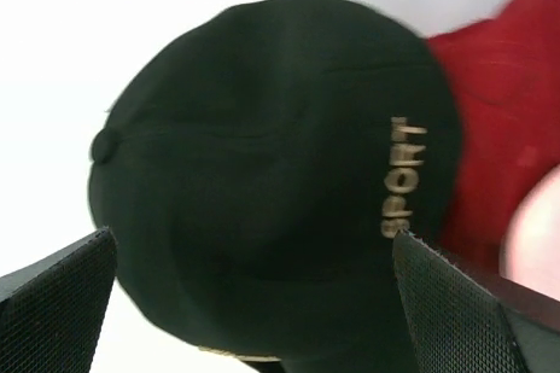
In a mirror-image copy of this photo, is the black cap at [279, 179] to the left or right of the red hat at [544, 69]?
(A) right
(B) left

A

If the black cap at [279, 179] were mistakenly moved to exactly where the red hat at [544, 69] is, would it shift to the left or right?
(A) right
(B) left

A

